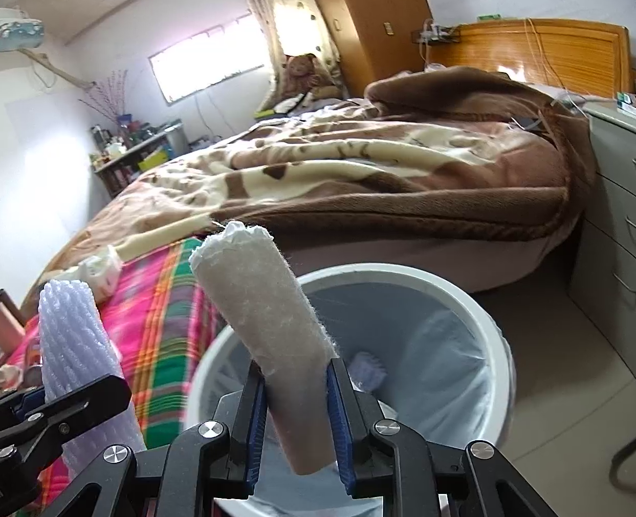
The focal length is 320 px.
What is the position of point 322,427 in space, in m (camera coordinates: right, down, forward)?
(0.003, 0.061, 0.103)

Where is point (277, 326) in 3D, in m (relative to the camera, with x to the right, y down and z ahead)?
(-0.013, 0.022, 0.102)

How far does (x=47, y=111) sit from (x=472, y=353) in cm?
270.4

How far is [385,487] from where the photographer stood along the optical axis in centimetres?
6.0

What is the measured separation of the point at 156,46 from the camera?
78.21 inches

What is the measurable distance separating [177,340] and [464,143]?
0.723m

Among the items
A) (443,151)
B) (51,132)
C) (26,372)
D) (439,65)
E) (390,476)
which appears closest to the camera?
(390,476)

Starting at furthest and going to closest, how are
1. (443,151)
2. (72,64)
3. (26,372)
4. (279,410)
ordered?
(72,64) > (443,151) > (26,372) > (279,410)

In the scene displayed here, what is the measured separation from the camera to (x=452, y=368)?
0.234m

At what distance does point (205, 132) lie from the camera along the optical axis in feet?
8.034

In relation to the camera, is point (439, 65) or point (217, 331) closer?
point (217, 331)

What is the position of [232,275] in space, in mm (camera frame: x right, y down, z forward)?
(-29, 5, 103)

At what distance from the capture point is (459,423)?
0.201 metres

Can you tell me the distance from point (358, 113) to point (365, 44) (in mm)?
976

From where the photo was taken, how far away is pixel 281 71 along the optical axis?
218.7 cm

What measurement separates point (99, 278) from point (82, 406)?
0.381 metres

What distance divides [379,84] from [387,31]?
0.968m

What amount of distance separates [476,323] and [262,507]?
19.3cm

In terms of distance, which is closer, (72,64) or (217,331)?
(217,331)

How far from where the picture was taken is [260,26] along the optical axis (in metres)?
1.983

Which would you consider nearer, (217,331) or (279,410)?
(279,410)

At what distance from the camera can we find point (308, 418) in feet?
0.333

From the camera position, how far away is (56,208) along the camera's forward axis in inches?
60.01
